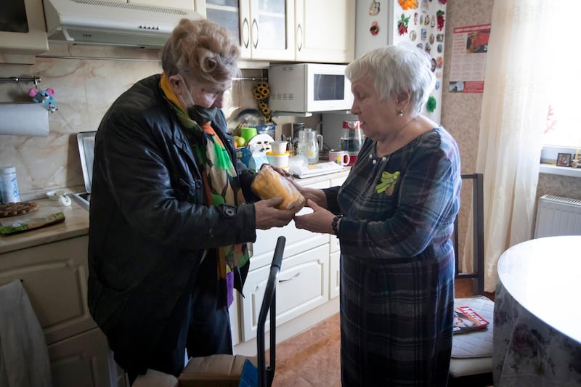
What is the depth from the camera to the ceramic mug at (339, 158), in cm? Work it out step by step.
Edge pixels: (328, 157), (350, 157)
Actual size across the view ~ 13.5 cm
Size in the image = 350 - 328 = 22 px
Focal length ~ 400 px
Depth = focal length * actual size / size in the image = 400 * 13.5 / 22 = 245.5 cm
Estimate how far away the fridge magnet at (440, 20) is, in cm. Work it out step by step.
Edge pixels: (440, 10), (440, 30)
Actual size across the view ~ 13.6 cm
Size in the image = 30 - 10 = 20 px
Depth = focal length * actual size / size in the image = 400 * 13.6 / 20 = 272.0 cm
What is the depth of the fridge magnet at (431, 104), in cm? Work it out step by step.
Edge pixels: (432, 95), (430, 113)
Actual size across the view ~ 11.9 cm
Size in the image = sqrt((432 - 430)**2 + (113 - 95)**2) = 18 px
Depth = focal length * actual size / size in the image = 400 * 11.9 / 18 = 264.4 cm
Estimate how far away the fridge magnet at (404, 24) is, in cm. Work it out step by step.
Edge pixels: (403, 13), (400, 35)
Actual size across the view ~ 13.4 cm
Size in the image = sqrt((403 - 400)**2 + (35 - 13)**2) = 22 px
Depth = focal length * actual size / size in the image = 400 * 13.4 / 22 = 243.6 cm
